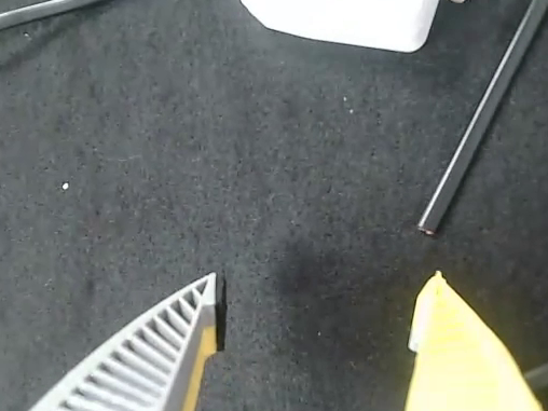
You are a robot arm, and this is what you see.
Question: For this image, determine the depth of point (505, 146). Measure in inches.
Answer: That's 5.0in.

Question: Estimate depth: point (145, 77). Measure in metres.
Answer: Roughly 0.158m.

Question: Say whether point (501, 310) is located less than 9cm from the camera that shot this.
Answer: no

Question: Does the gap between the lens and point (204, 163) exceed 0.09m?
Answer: yes

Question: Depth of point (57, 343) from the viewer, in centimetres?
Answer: Point (57, 343) sits about 15.6cm away.

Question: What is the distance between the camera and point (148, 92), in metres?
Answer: Depth: 0.157m.

